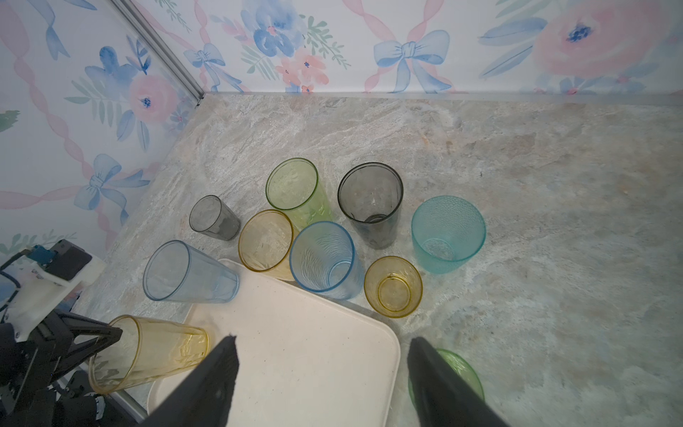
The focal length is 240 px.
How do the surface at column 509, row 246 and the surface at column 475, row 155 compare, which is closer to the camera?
The surface at column 509, row 246.
